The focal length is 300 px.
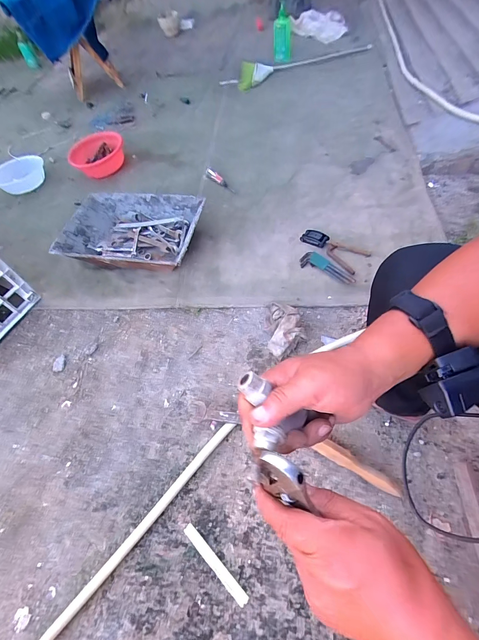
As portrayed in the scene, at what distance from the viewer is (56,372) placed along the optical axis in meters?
0.867

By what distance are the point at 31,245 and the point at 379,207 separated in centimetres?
121.5

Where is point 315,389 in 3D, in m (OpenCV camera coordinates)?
(0.061, 0.055, 0.243)

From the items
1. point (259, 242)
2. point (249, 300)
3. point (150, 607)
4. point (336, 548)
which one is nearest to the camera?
point (336, 548)

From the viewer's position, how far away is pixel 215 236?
1.035m

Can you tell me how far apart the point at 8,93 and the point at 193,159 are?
1.378 meters

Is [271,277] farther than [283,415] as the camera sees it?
Yes

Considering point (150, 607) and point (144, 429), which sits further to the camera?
point (144, 429)

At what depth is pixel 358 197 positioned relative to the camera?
105.5 cm

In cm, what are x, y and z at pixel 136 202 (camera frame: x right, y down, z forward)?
(-35.9, -40.8, 105.3)

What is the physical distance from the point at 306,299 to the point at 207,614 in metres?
0.738

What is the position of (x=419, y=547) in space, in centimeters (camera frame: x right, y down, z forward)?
(35.3, 44.4, 59.3)

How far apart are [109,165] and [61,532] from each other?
129.0 centimetres

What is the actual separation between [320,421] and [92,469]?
26.69 inches

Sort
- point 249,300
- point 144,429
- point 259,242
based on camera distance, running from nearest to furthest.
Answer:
point 144,429 → point 249,300 → point 259,242

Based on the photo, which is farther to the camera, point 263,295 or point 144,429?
point 263,295

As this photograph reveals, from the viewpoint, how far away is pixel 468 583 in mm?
562

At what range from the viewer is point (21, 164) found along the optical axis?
1268mm

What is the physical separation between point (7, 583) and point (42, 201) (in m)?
1.208

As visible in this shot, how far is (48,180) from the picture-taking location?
1.293m

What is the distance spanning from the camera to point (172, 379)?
827mm

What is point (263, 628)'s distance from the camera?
56.5 cm

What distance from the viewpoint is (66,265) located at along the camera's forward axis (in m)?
1.052
